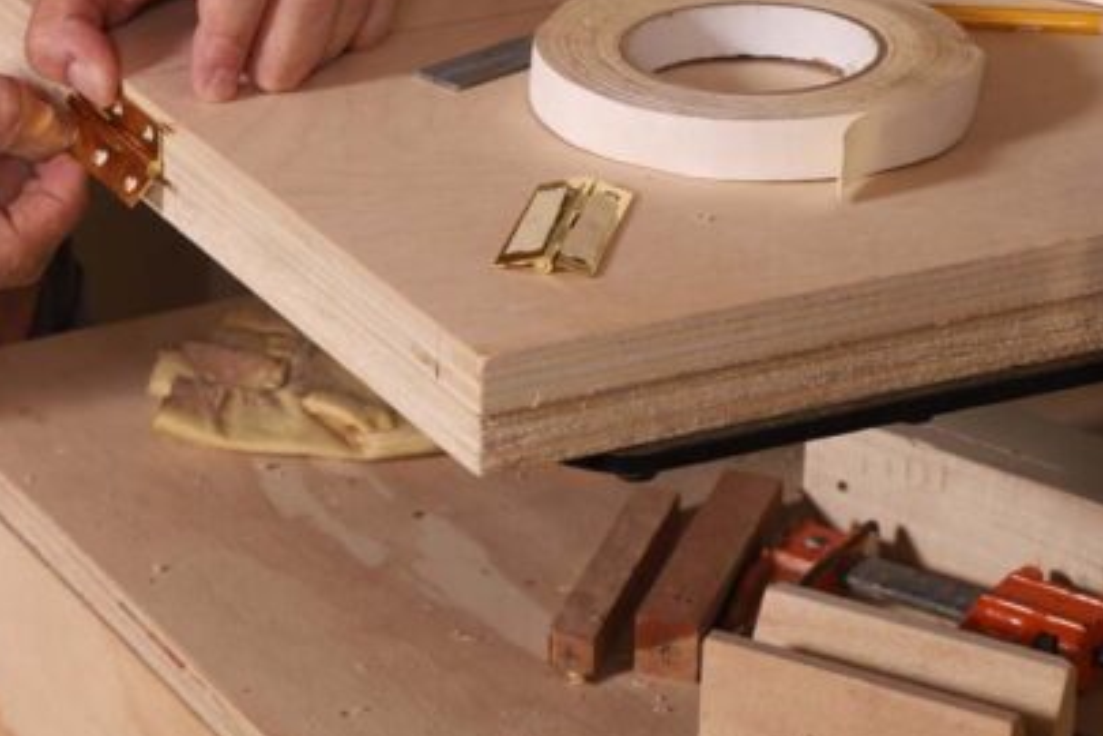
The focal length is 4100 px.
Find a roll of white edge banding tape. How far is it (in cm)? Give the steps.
Location: (753, 132)
Opposite edges: (535, 72), (981, 83)
Apparent size = √((981 − 535)² + (83 − 72)²) = 446 px
Real size ≈ 15.9 cm
Distance = focal length × real size ÷ apparent size = 4100 × 15.9 ÷ 446 = 146.2 cm
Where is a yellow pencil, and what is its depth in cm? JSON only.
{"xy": [1028, 20], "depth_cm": 155.4}
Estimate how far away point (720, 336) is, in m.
1.34
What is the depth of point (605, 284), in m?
1.36
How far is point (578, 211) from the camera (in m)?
1.40
